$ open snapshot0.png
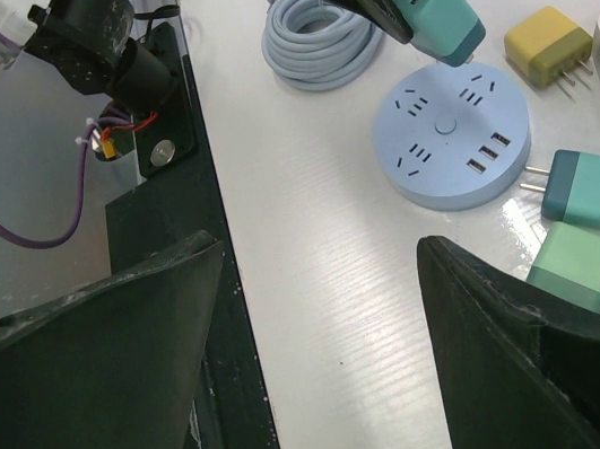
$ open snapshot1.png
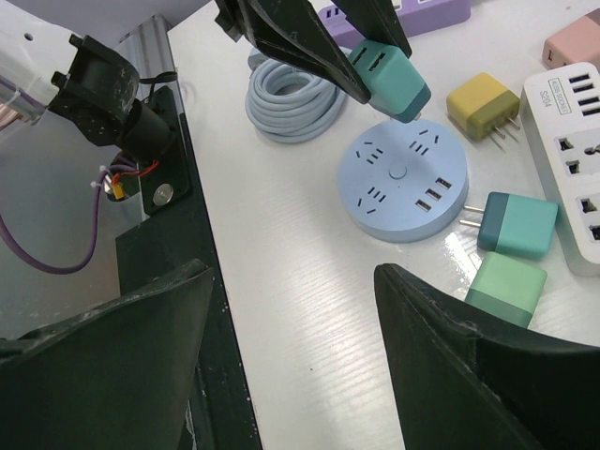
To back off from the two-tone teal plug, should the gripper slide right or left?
left

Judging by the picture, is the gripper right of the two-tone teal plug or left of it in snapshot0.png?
left

